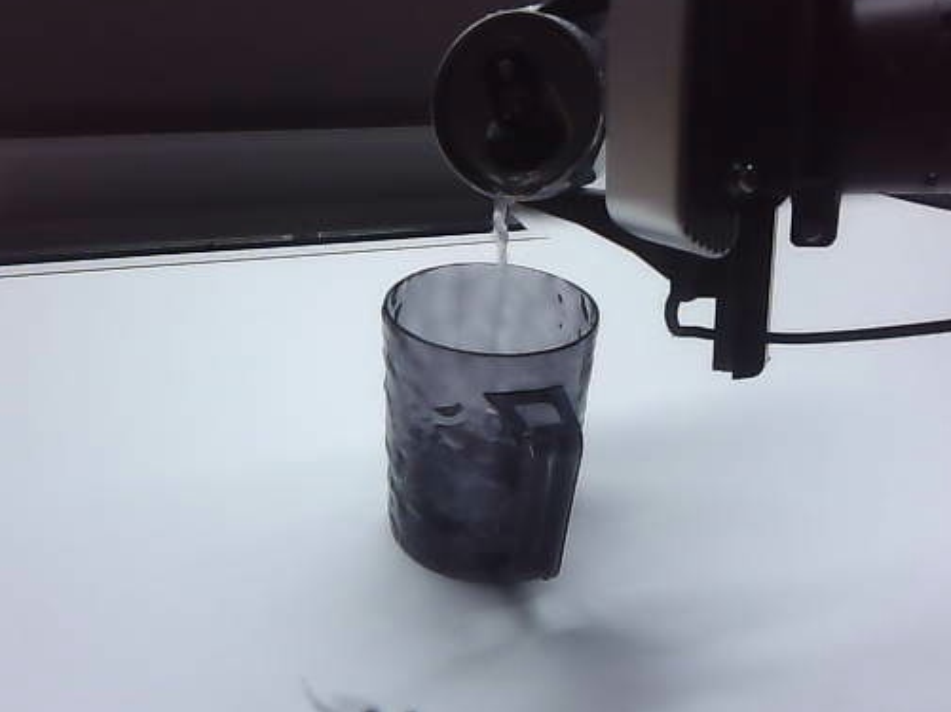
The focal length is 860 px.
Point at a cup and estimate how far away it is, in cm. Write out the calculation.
Position in the image: (473, 504)
Edges: (456, 576), (496, 265)
Apparent size = √((496 − 456)² + (576 − 265)²) = 314 px
Actual size ≈ 11.8 cm
Depth = focal length × actual size ÷ apparent size = 860 × 11.8 ÷ 314 = 32.3 cm
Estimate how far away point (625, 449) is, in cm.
40.1
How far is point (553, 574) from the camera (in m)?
0.30
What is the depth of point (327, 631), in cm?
29.7
